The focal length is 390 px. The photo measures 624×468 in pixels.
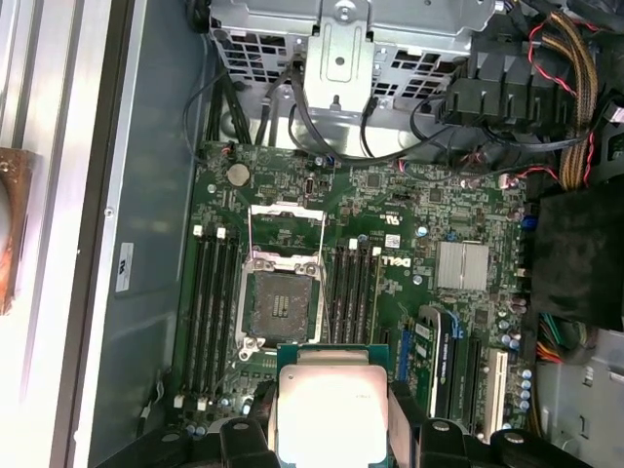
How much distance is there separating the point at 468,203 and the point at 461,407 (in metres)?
0.18

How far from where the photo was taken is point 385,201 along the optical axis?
0.35 metres

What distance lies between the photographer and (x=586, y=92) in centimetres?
26.5

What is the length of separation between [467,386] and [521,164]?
0.678 feet

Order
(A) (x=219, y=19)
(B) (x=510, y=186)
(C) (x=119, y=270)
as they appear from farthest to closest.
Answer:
(B) (x=510, y=186), (A) (x=219, y=19), (C) (x=119, y=270)

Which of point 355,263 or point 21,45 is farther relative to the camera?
point 21,45

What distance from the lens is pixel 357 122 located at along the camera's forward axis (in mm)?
373

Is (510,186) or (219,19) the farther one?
(510,186)

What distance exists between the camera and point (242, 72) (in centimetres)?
34.9

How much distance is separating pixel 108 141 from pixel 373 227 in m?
0.23

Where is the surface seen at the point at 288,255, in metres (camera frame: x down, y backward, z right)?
(0.016, -0.350, -0.020)

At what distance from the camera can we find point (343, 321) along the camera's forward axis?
1.127ft

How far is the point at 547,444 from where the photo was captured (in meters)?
0.10

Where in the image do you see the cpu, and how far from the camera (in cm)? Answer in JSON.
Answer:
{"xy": [331, 410], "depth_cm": 14.7}

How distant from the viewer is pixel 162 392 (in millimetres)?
324

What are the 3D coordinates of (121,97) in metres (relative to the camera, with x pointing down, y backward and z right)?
(-0.074, -0.203, -0.100)

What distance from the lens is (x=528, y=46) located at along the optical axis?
0.881 feet

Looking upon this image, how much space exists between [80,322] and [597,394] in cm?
34.8
